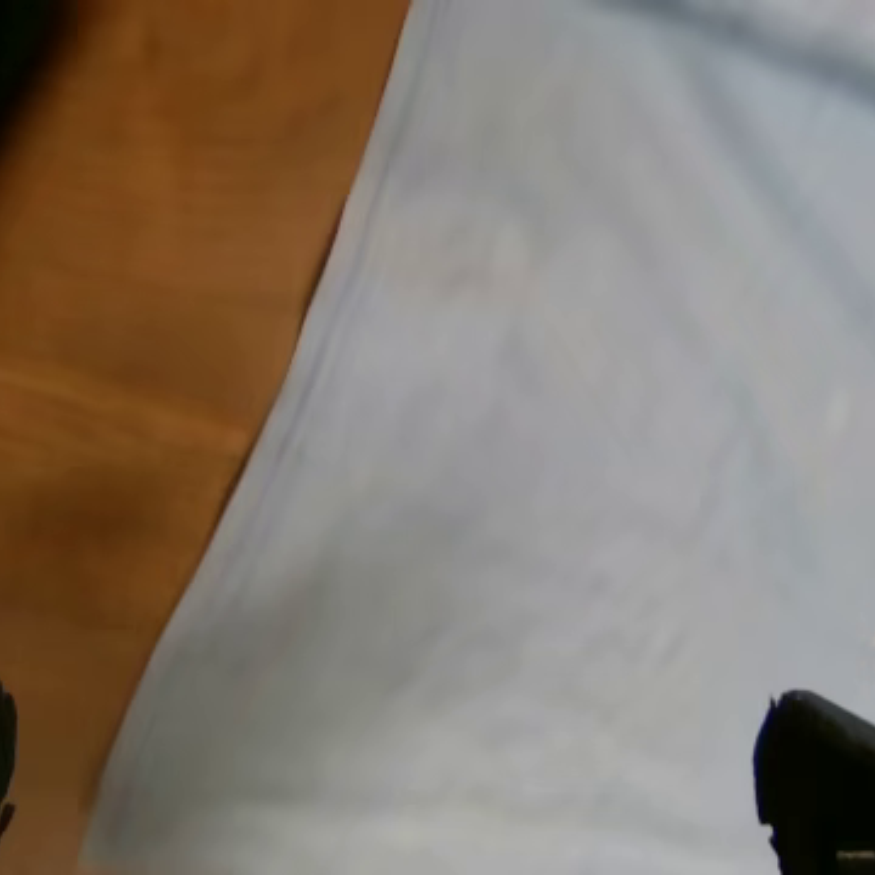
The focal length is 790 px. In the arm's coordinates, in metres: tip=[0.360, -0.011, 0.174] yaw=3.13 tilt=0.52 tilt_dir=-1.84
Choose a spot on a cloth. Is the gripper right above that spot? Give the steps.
Cloth: at (710, 450)
Spot straight below the gripper: (313, 558)
Offset right in the picture ≈ 0.147 m
Offset up in the picture ≈ 0.039 m
Picture right, in the arm's axes = (cos(yaw), sin(yaw)) = (cos(3.13), sin(3.13)) = (-1.000, 0.012)
Picture up, in the arm's axes = (-sin(yaw), cos(yaw)) = (-0.012, -1.000)
Move = offset right × picture right + offset up × picture up = 0.147 × (-1.000, 0.012) + 0.039 × (-0.012, -1.000) = (-0.147, -0.037) m
New position = tip + move = (0.360, -0.011) + (-0.147, -0.037) = (0.213, -0.048) m
Length of the move = √((-0.147)² + (-0.037)²) = 0.152 m
Lined up (within 0.02 m)? 0.152 ≥ 0.02, so no
